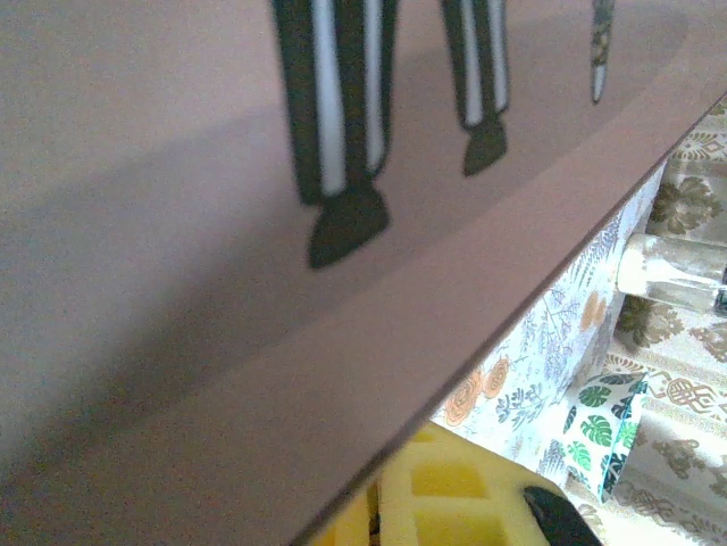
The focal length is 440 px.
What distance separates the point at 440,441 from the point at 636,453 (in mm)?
578

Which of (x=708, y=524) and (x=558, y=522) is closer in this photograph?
(x=558, y=522)

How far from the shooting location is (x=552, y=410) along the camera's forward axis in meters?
0.394

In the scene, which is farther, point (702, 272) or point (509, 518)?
point (702, 272)

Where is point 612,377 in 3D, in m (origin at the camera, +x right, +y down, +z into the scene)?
(0.217, 0.091, 0.388)

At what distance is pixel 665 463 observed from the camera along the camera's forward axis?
50.7 centimetres

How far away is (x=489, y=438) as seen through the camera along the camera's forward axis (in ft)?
0.964

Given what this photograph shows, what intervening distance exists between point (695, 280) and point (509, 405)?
24.3 cm

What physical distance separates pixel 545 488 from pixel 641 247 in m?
0.450

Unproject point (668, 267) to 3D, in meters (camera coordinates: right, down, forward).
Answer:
(0.290, -0.006, 0.422)

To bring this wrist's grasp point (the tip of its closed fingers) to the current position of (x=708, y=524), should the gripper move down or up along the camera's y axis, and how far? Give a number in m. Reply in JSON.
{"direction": "down", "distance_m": 0.239}

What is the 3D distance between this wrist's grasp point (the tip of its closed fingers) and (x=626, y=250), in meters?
0.430

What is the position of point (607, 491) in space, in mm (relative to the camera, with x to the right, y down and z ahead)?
(210, 191, 384)

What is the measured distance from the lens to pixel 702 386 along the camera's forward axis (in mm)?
494

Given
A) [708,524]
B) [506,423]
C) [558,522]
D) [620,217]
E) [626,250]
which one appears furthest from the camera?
[708,524]

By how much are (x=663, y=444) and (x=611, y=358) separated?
108 mm

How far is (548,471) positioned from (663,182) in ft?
1.215

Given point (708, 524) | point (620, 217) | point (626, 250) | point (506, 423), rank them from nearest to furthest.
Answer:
point (506, 423) < point (620, 217) < point (626, 250) < point (708, 524)

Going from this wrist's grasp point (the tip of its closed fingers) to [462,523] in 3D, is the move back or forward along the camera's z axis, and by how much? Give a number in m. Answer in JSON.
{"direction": "back", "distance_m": 0.035}

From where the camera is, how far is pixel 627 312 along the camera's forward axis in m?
0.549

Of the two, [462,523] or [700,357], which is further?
[700,357]

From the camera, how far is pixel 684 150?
1.723 ft

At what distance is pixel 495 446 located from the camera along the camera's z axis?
1.009ft

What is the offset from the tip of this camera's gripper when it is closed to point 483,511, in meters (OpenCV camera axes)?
(0.014, -0.003, -0.035)

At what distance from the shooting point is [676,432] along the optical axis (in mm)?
504

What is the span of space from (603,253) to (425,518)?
39.0cm

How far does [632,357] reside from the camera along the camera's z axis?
54.1 centimetres
